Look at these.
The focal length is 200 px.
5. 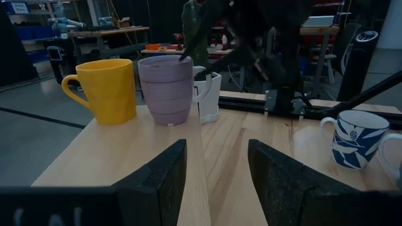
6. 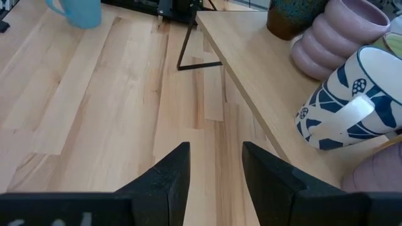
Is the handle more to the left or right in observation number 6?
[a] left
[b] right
b
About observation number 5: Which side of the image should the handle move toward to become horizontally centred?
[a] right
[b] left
a
